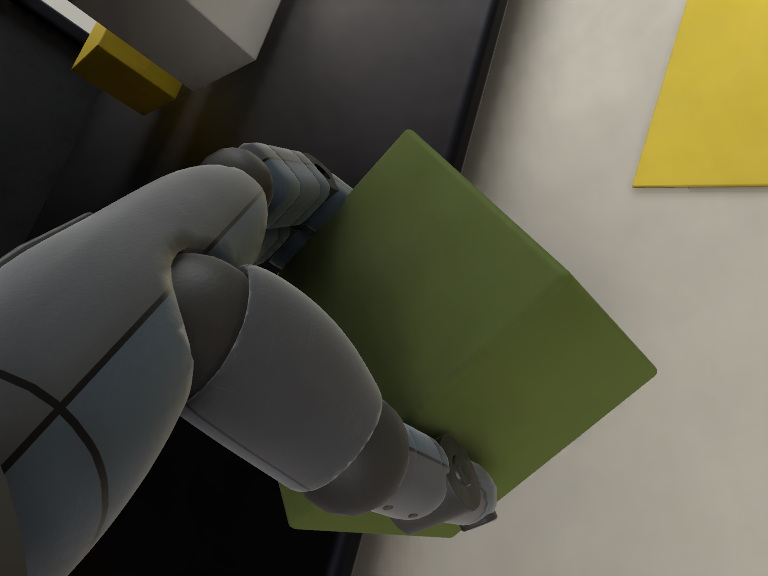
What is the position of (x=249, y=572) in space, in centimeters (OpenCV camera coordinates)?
(-7.1, 15.1, 25.2)

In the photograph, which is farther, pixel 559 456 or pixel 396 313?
pixel 559 456

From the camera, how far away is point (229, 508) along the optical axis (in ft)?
0.923

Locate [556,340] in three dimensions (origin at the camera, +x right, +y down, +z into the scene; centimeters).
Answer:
(3.9, 1.2, 10.9)

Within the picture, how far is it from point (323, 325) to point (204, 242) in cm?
2.4

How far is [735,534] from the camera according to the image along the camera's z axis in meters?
0.167

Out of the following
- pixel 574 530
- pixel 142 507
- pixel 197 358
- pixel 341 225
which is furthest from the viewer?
pixel 142 507

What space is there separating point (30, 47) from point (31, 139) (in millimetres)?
187

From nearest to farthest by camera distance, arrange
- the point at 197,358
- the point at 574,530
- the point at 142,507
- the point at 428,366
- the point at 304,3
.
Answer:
the point at 197,358 < the point at 428,366 < the point at 574,530 < the point at 142,507 < the point at 304,3

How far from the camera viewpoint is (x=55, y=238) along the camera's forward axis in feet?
0.219

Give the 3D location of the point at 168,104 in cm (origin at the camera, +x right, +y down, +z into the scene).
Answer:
(-31.0, -26.4, 68.6)

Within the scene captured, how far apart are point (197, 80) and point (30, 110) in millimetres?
673

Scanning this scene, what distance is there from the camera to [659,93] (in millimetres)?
246

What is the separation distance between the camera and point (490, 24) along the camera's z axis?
0.301m

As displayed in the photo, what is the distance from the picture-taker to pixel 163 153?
61.5 cm

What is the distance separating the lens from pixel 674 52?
0.816 feet

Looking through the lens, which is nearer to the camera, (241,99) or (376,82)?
(376,82)

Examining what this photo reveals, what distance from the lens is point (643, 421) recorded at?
0.197m

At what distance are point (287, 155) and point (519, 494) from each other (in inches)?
7.08

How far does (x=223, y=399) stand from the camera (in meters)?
0.070

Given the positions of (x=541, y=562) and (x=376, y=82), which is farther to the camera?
(x=376, y=82)

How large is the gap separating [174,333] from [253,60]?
507 millimetres

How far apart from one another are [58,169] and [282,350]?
1.199 metres
